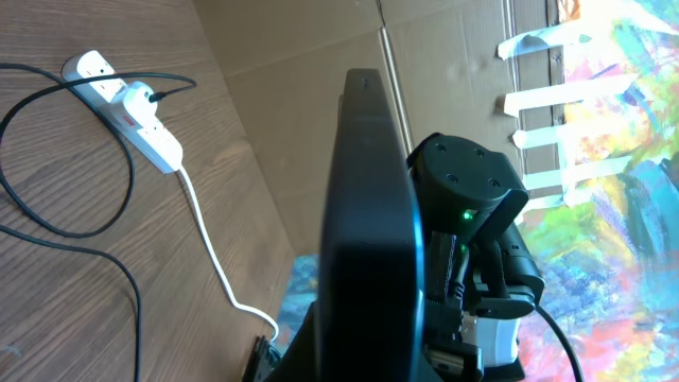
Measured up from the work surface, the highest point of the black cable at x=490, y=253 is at 43 centimetres.
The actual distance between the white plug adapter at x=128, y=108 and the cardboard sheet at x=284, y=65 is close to 52 centimetres.
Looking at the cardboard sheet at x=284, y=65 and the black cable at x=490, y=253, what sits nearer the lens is the black cable.
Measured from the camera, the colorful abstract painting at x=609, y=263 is 111 centimetres away.
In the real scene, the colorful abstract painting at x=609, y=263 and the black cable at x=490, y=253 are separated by 117 centimetres, point to point.
